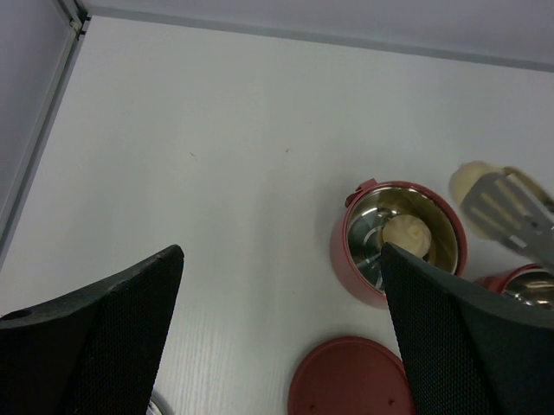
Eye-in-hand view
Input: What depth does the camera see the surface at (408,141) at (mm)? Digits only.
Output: 496
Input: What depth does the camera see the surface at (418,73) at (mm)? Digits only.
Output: 541
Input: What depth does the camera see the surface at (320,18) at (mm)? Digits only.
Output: 540
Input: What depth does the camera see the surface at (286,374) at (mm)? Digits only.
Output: 379
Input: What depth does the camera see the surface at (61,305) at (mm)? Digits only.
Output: 83
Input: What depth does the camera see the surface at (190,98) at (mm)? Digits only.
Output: 492
